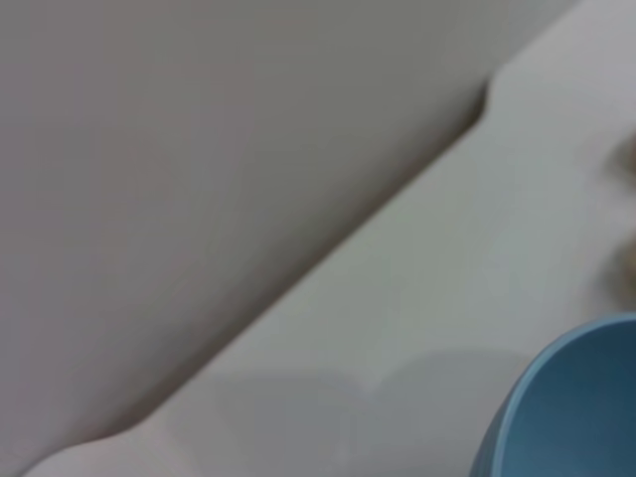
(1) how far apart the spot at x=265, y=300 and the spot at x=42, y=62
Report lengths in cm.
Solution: I get 24.2 cm.
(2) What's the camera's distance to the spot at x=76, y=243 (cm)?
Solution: Approximately 26.2 cm.
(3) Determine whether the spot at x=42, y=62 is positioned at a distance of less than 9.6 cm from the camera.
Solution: nope
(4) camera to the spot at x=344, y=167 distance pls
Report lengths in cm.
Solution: That's 39.2 cm.
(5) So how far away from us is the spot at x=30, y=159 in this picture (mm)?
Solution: I'd estimate 222 mm.
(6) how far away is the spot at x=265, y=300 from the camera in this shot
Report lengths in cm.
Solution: I'd estimate 41.6 cm.
